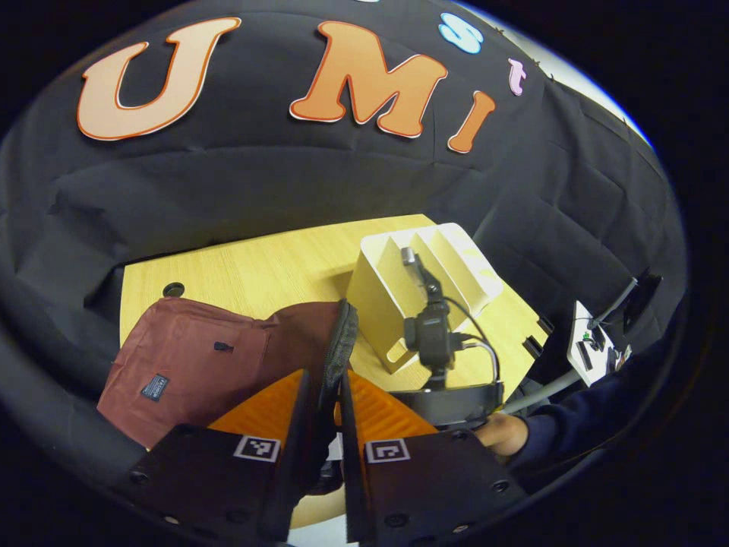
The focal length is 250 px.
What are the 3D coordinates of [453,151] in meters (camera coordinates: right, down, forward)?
(0.336, -0.482, 0.713)

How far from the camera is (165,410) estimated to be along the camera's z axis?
7.26 inches

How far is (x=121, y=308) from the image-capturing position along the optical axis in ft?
1.089

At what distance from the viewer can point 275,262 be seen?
1.947ft

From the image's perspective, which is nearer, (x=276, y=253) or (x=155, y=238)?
(x=155, y=238)

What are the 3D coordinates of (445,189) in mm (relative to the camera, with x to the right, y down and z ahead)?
(349, -391, 914)

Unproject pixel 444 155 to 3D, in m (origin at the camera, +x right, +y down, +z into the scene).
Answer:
(0.295, -0.455, 0.710)

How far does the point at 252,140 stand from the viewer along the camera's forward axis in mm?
363

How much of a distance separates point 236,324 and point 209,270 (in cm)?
25.3

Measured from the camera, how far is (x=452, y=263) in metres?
0.556

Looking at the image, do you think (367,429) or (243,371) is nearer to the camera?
(367,429)

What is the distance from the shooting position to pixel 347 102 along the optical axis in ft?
1.262

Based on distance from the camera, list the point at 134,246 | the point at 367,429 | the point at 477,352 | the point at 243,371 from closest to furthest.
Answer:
the point at 367,429 < the point at 243,371 < the point at 134,246 < the point at 477,352

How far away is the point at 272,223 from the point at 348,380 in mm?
584

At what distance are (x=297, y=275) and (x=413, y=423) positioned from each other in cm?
53.9

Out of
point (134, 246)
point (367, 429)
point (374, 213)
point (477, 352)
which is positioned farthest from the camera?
point (374, 213)

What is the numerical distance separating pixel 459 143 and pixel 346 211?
0.501 m

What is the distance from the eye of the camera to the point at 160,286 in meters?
0.423

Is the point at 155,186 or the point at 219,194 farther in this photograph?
the point at 219,194

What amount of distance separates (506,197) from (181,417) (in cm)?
154.3

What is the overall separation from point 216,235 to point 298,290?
27.4 centimetres

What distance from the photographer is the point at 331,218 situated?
0.733 m

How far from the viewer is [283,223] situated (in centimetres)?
63.3
